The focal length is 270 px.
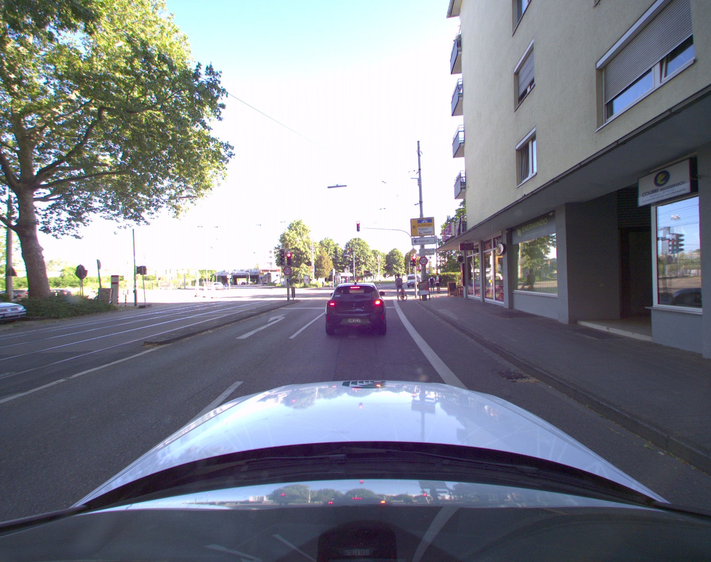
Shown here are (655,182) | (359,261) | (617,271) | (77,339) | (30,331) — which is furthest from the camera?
(359,261)

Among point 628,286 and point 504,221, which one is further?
point 504,221

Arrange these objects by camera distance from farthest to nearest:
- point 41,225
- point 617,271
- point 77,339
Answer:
point 41,225 → point 77,339 → point 617,271

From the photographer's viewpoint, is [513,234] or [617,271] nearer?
[617,271]

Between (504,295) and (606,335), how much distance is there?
5.29 meters

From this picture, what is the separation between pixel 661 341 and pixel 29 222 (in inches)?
987

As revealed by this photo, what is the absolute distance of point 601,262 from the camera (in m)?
6.96

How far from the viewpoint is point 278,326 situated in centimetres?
881

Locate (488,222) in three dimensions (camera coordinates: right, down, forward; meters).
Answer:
(4.53, -1.97, 9.38)

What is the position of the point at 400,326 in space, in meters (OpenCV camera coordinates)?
(1.29, 1.49, 8.62)

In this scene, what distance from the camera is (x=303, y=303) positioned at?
57.8 feet

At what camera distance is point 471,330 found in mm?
7090

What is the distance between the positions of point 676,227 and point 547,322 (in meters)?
3.52

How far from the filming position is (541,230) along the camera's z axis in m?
8.44

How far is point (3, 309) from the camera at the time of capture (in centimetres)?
1137

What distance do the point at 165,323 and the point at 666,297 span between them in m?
13.9

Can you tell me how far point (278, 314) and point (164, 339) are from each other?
18.0 feet

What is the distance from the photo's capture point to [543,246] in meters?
9.32

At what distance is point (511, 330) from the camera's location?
6.67 meters

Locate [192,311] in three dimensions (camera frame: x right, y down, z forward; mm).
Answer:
(-9002, 1689, 14258)

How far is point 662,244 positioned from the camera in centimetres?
480

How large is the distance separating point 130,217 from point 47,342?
18647 millimetres

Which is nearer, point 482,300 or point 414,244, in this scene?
point 482,300
